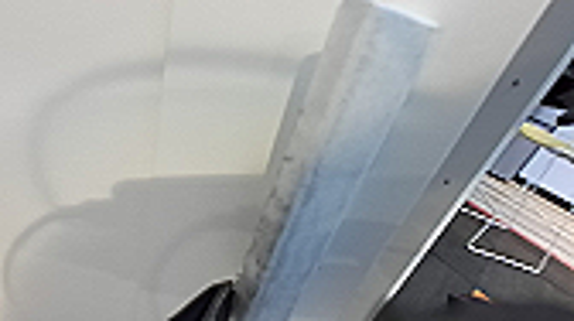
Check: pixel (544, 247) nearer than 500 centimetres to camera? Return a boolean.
true
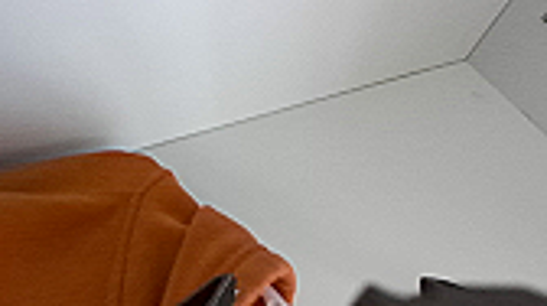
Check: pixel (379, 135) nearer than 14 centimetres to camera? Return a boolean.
false
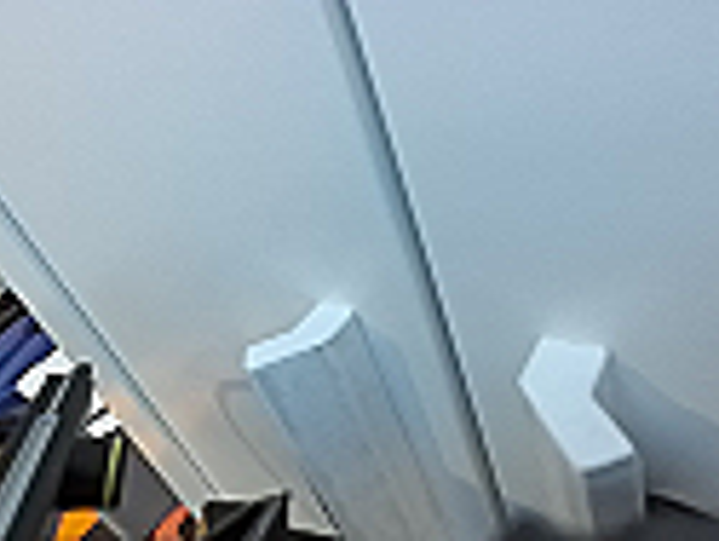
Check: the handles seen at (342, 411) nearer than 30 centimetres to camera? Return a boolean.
true
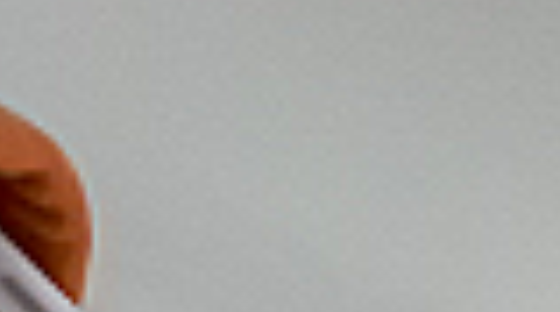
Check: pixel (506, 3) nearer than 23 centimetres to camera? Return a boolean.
false
